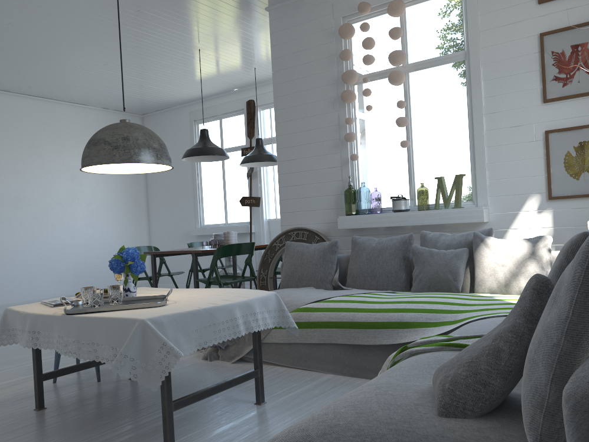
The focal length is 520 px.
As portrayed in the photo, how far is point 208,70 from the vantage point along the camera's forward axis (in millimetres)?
8274

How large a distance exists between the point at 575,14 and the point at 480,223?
1.86 meters

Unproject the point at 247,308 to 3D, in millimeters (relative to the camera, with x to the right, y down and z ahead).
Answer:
(-293, 541, 3237)

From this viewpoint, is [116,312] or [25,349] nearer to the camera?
[116,312]

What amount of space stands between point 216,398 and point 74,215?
7.17 meters

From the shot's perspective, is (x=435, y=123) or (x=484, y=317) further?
(x=435, y=123)

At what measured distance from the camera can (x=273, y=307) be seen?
3.50 m

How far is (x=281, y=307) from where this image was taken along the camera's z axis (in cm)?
351

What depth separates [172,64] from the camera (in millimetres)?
7858

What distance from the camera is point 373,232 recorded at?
5384mm

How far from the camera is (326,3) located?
222 inches

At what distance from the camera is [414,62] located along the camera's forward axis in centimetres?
515

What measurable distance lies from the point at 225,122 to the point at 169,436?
7.65 m

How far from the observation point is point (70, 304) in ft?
11.3

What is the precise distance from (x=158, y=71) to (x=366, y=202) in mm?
5265

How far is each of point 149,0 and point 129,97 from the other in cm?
413

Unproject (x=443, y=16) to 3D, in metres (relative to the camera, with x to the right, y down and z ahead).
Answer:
(1.40, -1.93, 4.99)

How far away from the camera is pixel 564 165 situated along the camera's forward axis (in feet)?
14.2

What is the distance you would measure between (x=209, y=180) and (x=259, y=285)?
4.42 metres

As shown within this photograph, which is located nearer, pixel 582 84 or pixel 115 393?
pixel 115 393

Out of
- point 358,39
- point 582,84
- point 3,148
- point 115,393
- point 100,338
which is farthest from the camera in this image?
point 3,148

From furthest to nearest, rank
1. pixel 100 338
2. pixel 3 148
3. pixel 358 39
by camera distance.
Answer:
pixel 3 148 > pixel 358 39 > pixel 100 338

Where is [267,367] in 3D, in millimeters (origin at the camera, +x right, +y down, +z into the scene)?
(-223, 1202, 4266)
